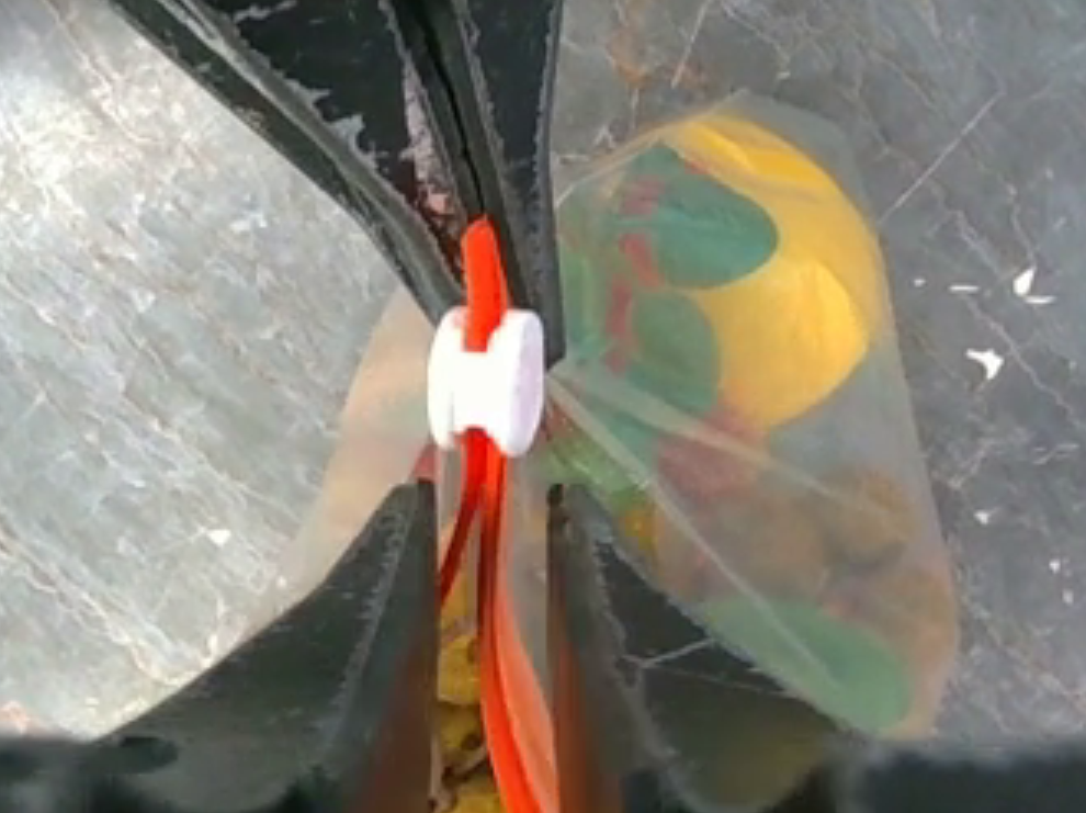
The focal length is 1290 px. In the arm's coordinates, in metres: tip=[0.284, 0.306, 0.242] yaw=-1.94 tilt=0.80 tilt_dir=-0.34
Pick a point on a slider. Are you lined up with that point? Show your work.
Slider: pixel (485, 380)
Spot straight below the gripper: (518, 343)
Error right in the image ≈ 0.000 m
Error up in the image ≈ 0.014 m (measured in the arm's xy plane; from this camera angle, the point appears below the landing spot)
Image right, in the arm's axes = (cos(yaw), sin(yaw)) = (cos(-1.94), sin(-1.94)) = (-0.361, -0.933)
Image up, in the arm's axes = (-sin(yaw), cos(yaw)) = (0.933, -0.361)
Move = error right × image right + error up × image up = 0.000 × (-0.361, -0.933) + 0.014 × (0.933, -0.361) = (0.013, -0.005) m
Target = tip + move = (0.284, 0.306) + (0.013, -0.005) = (0.297, 0.301) m
Distance to move = √(0.013² + (-0.005)²) = 0.014 m
Lined up (within 0.02 m)? 0.014 < 0.02, so yes
